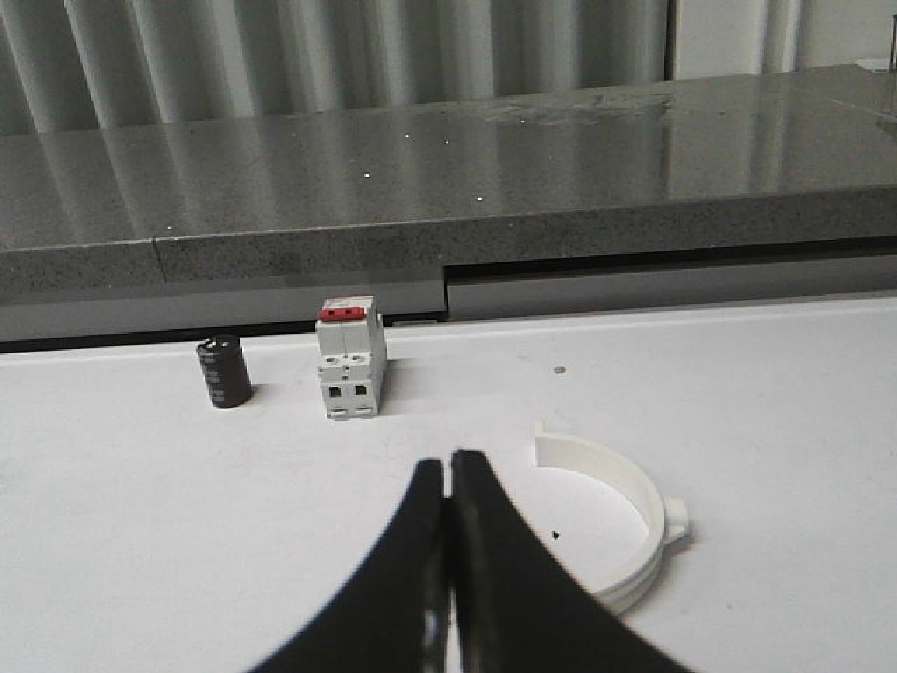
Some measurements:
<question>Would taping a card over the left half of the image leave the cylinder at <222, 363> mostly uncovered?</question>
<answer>no</answer>
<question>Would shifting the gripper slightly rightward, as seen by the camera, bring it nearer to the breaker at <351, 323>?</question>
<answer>no</answer>
